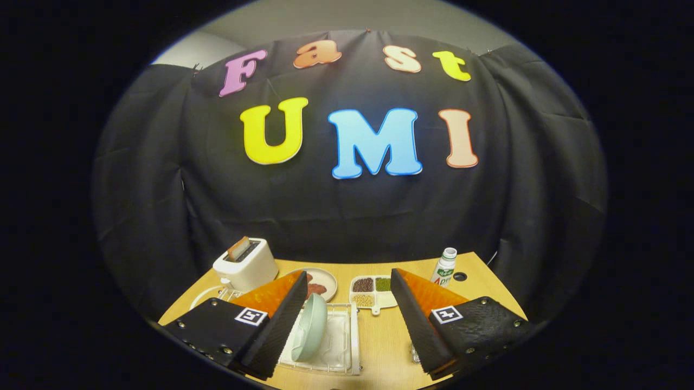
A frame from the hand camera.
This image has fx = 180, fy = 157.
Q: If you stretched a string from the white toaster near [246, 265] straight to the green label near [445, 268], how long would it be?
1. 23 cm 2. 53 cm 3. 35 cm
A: 2
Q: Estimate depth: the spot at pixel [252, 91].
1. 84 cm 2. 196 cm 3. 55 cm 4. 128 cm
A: 3
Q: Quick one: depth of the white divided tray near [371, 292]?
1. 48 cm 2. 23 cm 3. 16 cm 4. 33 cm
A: 1
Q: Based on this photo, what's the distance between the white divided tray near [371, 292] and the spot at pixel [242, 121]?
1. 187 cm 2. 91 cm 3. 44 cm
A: 2
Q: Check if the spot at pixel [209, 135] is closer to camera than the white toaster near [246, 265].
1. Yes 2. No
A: 2
